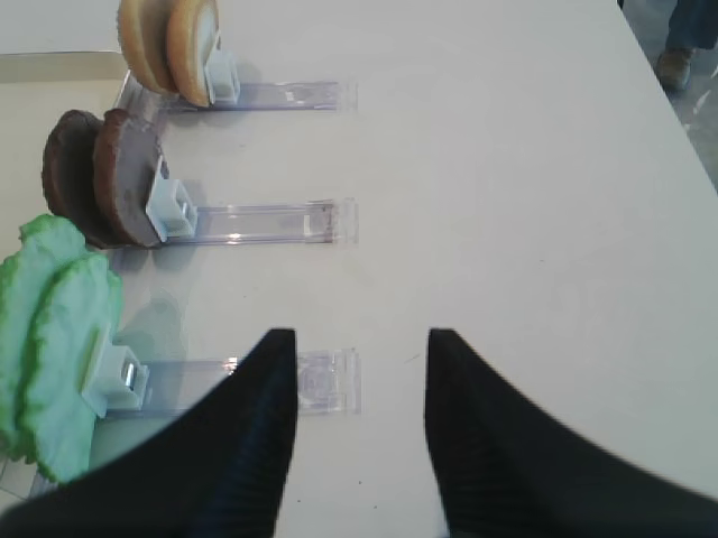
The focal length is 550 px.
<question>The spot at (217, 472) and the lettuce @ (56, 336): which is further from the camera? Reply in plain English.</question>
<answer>The lettuce @ (56, 336) is farther.</answer>
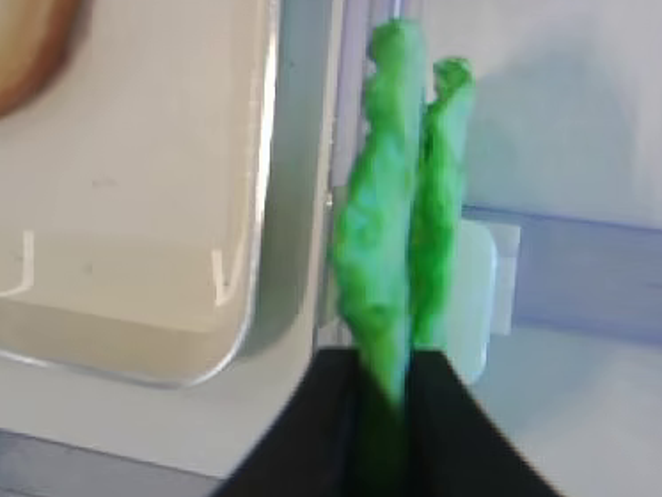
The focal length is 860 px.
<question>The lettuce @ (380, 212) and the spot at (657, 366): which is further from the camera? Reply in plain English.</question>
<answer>The spot at (657, 366) is farther.</answer>
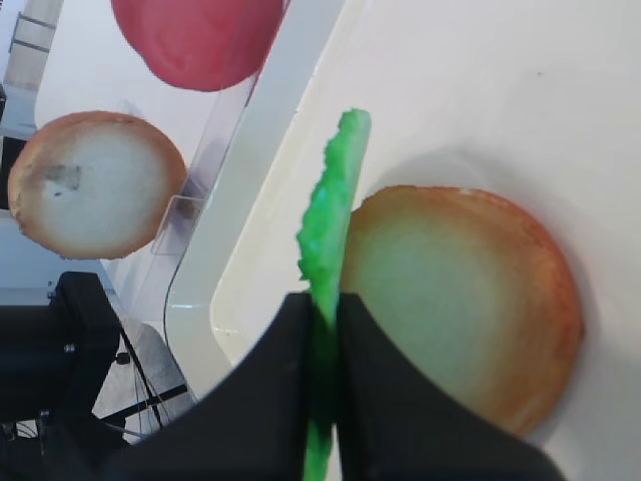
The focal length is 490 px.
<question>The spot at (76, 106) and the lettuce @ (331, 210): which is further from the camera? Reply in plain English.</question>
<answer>The spot at (76, 106) is farther.</answer>
